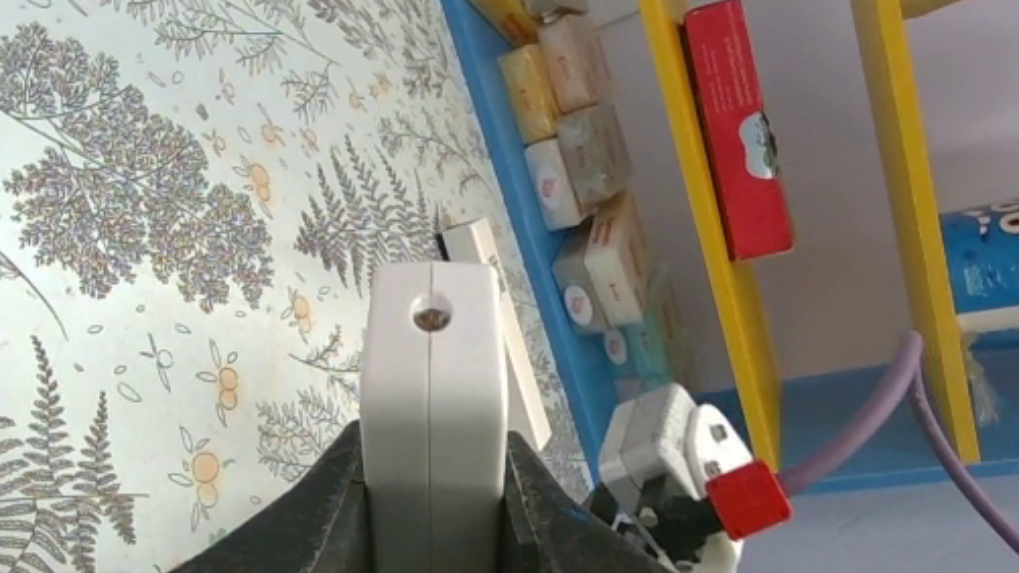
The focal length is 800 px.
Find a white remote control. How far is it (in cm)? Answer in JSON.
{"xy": [433, 389], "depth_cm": 10.1}
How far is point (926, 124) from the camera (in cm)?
74.7
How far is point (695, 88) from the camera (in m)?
0.583
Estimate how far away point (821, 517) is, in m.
0.745
